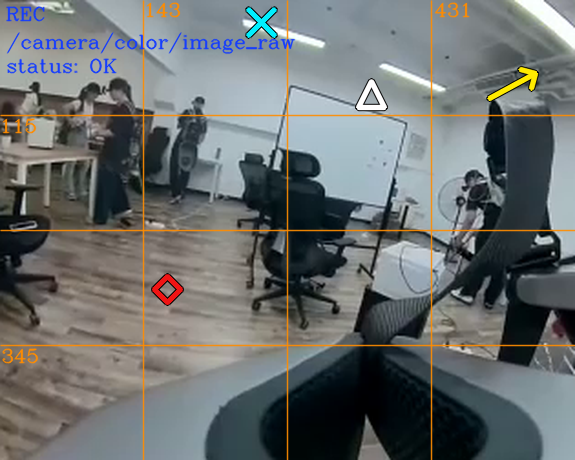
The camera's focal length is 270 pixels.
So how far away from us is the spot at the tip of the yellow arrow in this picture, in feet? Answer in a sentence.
The camera is 8.2 feet from the spot at the tip of the yellow arrow.
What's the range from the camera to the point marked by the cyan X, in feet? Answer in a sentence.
The point marked by the cyan X sits about 11.4 feet away.
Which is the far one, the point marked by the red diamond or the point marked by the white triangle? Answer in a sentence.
The point marked by the white triangle, it's more distant.
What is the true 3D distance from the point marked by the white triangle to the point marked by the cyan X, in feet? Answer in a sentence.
They're about 8.3 feet apart.
